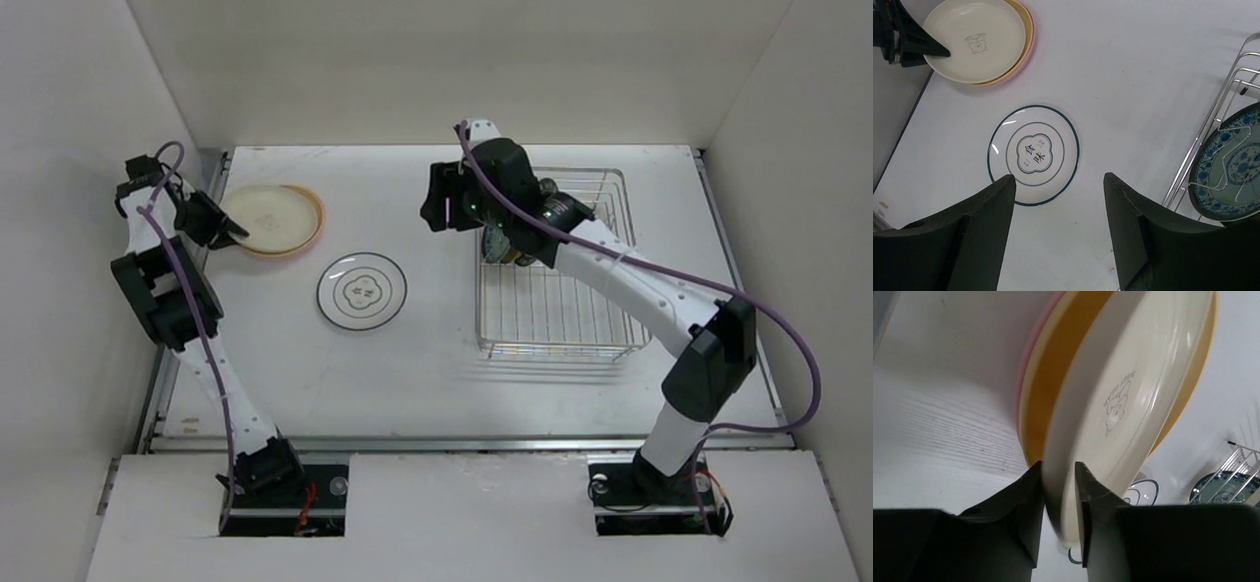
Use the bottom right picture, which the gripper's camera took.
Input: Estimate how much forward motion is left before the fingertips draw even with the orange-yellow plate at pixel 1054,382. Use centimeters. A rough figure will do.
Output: 3 centimeters
